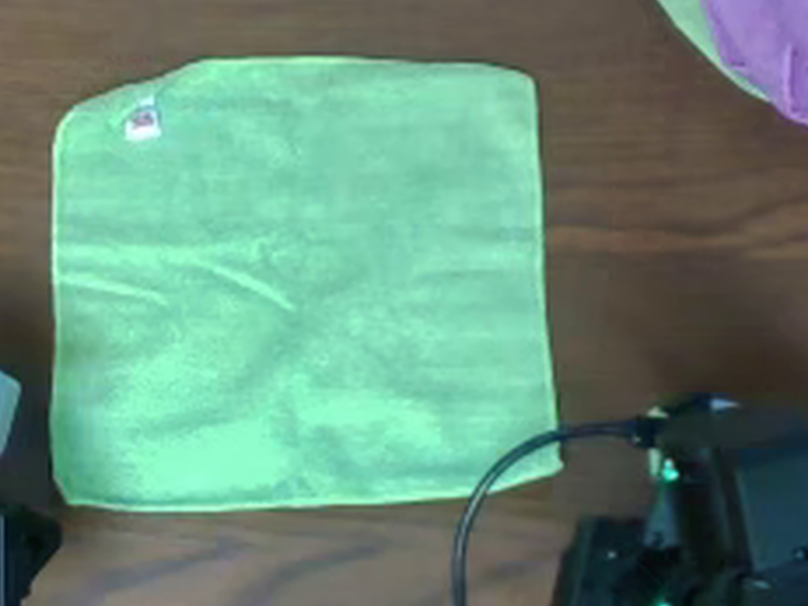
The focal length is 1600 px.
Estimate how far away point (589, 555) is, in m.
0.73
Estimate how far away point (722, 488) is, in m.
0.63
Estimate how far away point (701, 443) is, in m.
0.64
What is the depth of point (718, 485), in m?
0.63
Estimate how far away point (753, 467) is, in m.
0.61
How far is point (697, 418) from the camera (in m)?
0.68
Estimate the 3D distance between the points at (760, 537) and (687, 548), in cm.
4.4
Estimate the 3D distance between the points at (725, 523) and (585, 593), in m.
0.11
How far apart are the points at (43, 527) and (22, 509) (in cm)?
7.5
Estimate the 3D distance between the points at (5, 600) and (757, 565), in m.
0.34
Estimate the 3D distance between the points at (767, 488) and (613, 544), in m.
0.13
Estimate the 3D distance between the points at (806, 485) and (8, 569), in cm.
35.4
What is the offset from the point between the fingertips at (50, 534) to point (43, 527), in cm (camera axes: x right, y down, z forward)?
-0.2, -0.6, -2.0
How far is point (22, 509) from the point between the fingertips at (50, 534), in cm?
9.6
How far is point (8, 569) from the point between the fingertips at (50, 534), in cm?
10.8
